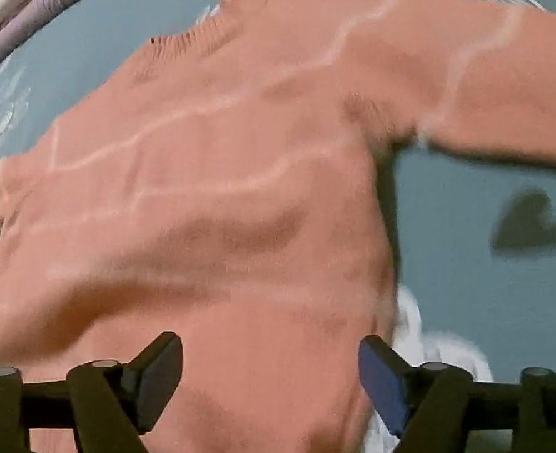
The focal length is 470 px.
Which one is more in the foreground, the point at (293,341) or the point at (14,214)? The point at (293,341) is closer.
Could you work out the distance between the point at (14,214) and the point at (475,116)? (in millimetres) Straight line: 490 mm.
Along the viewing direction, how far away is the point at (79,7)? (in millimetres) Around 964 mm.
